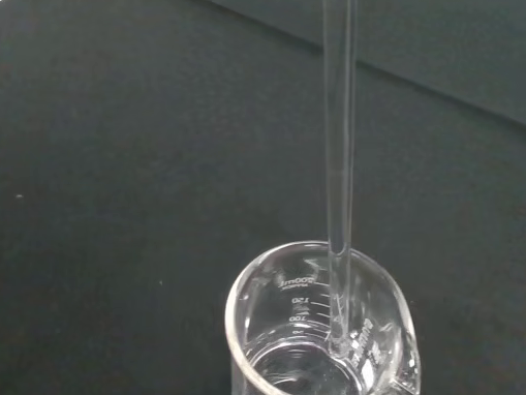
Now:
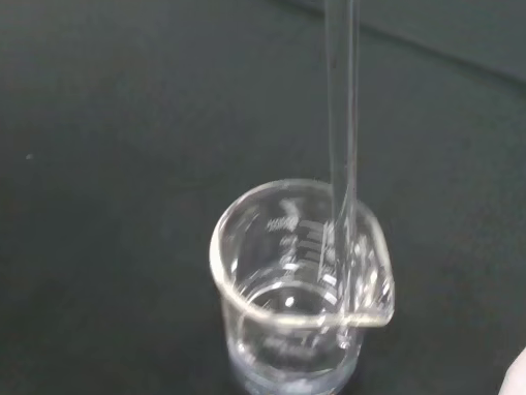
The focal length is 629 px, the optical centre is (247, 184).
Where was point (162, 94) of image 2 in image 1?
[160, 131]
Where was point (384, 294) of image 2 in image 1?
[409, 370]
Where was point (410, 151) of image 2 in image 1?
[416, 198]
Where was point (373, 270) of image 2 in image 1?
[396, 340]
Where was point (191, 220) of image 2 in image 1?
[191, 268]
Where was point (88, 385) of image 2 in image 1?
out of view
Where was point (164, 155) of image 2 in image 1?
[162, 196]
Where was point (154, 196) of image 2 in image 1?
[152, 241]
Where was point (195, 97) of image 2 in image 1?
[194, 135]
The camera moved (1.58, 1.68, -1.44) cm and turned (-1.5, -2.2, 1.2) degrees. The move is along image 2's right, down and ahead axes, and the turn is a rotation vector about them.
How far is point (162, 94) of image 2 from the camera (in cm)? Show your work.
Match in image 1: (160, 131)
Lens distortion: small
Corrected for the turn = (160, 131) rotated by (1.5, 2.2, -1.2) degrees = (183, 116)
Parallax in y = 116 − 94 = 22 px
Pixels from centre = 116 − 184 = -68 px
Depth = (focal length × move down − pixels from centre × move ahead) ÷ parallax = (629 × 1.68 − (-68) × (-1.44)) ÷ 22 = (1056.72 − 97.92) ÷ 22 = 958.8 ÷ 22 = 43.6 cm
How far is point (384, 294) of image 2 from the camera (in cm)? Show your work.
Match in image 1: (409, 370)
Lens distortion: small
Corrected for the turn = (409, 370) rotated by (1.5, 2.2, -1.2) degrees = (437, 350)
Parallax in y = 350 − 294 = 56 px
Pixels from centre = 350 − 184 = 166 px
Depth = (focal length × move down − pixels from centre × move ahead) ÷ parallax = (629 × 1.68 − 166 × (-1.44)) ÷ 56 = (1056.72 − (-239.04)) ÷ 56 = 1295.76 ÷ 56 = 23.1 cm
